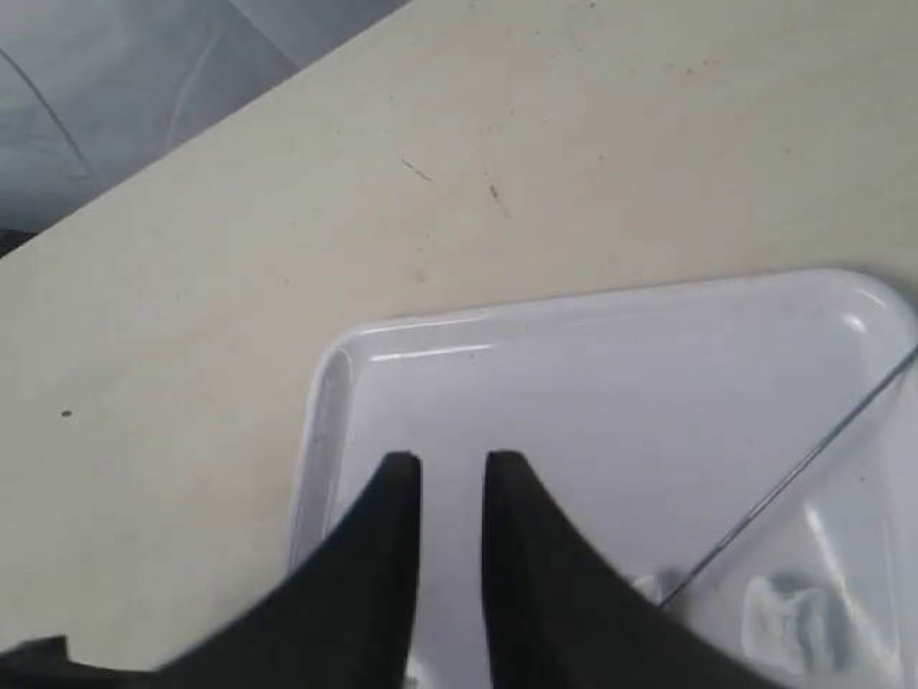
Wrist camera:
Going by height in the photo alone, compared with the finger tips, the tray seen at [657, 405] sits higher.
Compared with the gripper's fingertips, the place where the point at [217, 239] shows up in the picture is higher.
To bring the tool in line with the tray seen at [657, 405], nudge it right.
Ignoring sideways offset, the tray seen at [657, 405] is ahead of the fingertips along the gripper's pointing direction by 0.150 metres.
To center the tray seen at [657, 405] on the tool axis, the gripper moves 0.083 metres to the right and 0.060 metres down.
